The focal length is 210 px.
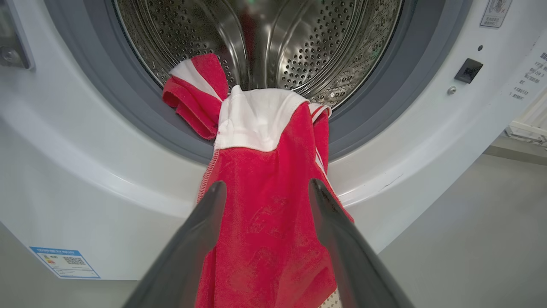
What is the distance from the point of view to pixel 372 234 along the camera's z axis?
357 mm

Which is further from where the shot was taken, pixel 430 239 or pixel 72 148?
pixel 430 239

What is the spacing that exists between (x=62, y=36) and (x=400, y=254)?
744 mm

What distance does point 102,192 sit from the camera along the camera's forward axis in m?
0.223

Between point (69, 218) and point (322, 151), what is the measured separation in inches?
12.23

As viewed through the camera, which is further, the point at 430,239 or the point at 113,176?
the point at 430,239

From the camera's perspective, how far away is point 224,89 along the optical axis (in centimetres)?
26.0

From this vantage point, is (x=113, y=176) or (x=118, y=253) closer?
(x=113, y=176)

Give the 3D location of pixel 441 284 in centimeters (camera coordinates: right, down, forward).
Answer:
(43.6, 35.0, 51.2)

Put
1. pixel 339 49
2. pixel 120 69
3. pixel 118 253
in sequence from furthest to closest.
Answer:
1. pixel 339 49
2. pixel 118 253
3. pixel 120 69

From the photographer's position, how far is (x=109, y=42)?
0.558 feet

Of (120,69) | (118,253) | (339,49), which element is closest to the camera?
(120,69)

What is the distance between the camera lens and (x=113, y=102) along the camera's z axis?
7.13 inches

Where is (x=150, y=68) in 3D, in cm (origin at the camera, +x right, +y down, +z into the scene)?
(-14.2, -9.3, 24.2)

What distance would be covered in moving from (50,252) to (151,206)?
20.3 centimetres

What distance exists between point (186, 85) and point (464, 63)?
284 millimetres

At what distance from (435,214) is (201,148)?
850mm

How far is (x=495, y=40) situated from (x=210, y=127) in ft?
0.961

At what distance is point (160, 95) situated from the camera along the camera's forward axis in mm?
228

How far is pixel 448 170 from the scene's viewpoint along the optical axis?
0.262 meters

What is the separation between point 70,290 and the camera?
0.332 meters

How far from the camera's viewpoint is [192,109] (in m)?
0.230

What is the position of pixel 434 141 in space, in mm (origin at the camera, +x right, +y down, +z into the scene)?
(188, -8, 237)
